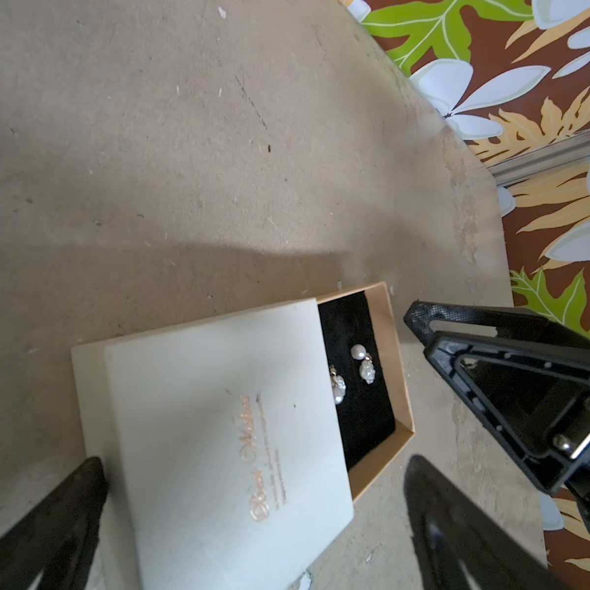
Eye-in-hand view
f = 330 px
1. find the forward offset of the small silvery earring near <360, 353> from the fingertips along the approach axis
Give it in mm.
Something like 87 mm.
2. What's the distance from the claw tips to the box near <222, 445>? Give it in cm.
The gap is 1.7 cm.
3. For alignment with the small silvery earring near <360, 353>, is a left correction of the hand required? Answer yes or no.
No
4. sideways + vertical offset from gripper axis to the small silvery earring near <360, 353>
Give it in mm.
Go 56 mm right and 25 mm down.
